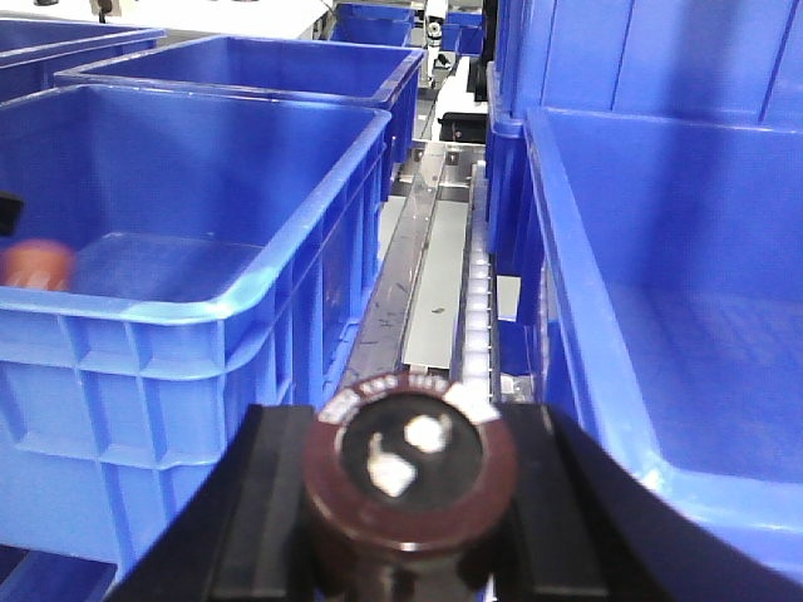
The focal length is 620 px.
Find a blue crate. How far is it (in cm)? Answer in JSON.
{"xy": [216, 213], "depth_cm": 65.8}
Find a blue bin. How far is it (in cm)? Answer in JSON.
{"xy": [670, 218], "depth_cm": 58.0}
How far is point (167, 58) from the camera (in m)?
0.80
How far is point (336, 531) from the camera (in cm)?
7.6
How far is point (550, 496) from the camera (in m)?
0.09
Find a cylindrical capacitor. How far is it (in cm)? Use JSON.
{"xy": [410, 469], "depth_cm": 8.4}
